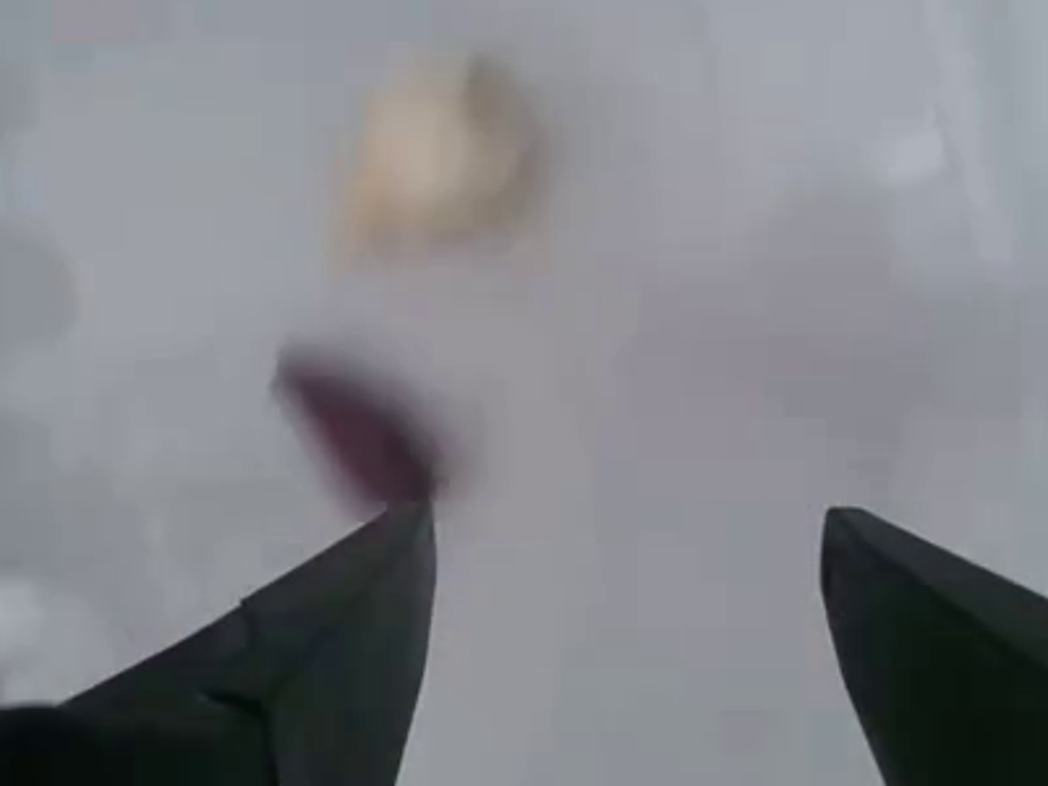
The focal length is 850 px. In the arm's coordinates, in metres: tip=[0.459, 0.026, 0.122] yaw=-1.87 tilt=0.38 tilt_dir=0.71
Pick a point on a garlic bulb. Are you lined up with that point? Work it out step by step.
Garlic bulb: at (437, 152)
Going straight down, the gripper lands at: (745, 393)
Error right in the picture ≈ -0.084 m
Error up in the picture ≈ 0.063 m
Picture right, in the arm's axes = (cos(yaw), sin(yaw)) = (cos(-1.87), sin(-1.87)) = (-0.295, -0.956)
Picture up, in the arm's axes = (-sin(yaw), cos(yaw)) = (0.956, -0.295)
Move = error right × picture right + error up × picture up = -0.084 × (-0.295, -0.956) + 0.063 × (0.956, -0.295) = (0.085, 0.062) m
Goal = tip + move = (0.459, 0.026) + (0.085, 0.062) = (0.544, 0.088) m
Length of the move = √(0.085² + 0.062²) = 0.105 m
Lined up (within 0.02 m)? 0.105 ≥ 0.02, so no
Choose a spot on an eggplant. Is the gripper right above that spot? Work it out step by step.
Eggplant: at (359, 426)
Going straight down, the gripper lands at: (745, 393)
Error right in the picture ≈ -0.100 m
Error up in the picture ≈ -0.011 m
Picture right, in the arm's axes = (cos(yaw), sin(yaw)) = (cos(-1.87), sin(-1.87)) = (-0.295, -0.956)
Picture up, in the arm's axes = (-sin(yaw), cos(yaw)) = (0.956, -0.295)
Move = error right × picture right + error up × picture up = -0.100 × (-0.295, -0.956) + (-0.011) × (0.956, -0.295) = (0.019, 0.099) m
Goal = tip + move = (0.459, 0.026) + (0.019, 0.099) = (0.478, 0.125) m
Length of the move = √(0.019² + 0.099²) = 0.101 m
Lined up (within 0.02 m)? 0.101 ≥ 0.02, so no
